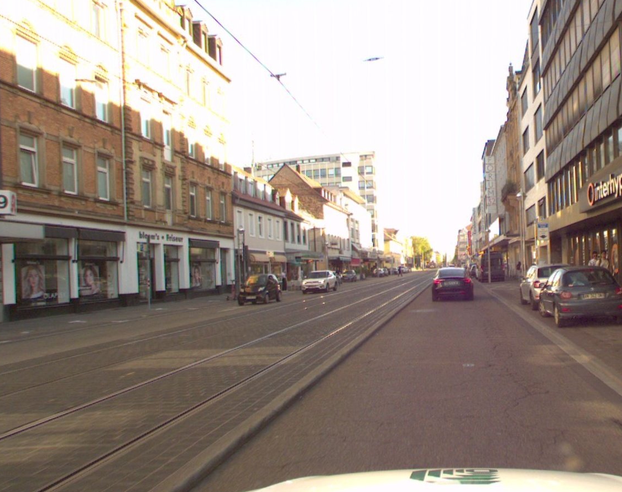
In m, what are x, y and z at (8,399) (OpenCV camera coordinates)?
(-3.60, 1.91, 7.83)

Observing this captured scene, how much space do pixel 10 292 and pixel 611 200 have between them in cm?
2199

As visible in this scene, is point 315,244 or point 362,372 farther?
point 315,244

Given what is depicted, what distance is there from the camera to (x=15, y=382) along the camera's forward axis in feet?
29.7

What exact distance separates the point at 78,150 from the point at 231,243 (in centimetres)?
1668

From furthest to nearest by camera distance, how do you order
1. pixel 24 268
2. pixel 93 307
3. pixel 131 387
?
pixel 93 307
pixel 24 268
pixel 131 387

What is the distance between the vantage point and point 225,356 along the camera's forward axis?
401 inches

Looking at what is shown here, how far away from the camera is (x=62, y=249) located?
27.2 m

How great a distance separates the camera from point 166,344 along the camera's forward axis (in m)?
12.8

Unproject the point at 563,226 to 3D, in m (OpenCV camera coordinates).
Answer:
(10.89, -0.87, 21.31)

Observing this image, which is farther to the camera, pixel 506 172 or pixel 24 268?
pixel 506 172

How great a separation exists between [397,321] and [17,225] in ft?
47.0

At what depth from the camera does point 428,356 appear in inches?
351

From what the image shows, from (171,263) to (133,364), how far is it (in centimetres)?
2673

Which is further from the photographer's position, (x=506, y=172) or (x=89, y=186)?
(x=506, y=172)

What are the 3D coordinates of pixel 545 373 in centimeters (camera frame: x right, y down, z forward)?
(336, 181, 709)

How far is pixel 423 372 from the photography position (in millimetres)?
7622

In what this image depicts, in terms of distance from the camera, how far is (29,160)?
1012 inches

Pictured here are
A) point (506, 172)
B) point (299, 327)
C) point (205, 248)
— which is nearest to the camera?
point (299, 327)

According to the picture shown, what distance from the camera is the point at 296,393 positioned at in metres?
6.54

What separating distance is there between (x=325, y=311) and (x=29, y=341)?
843 cm

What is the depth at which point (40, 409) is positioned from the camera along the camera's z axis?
6944 millimetres

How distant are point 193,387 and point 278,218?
4759 centimetres
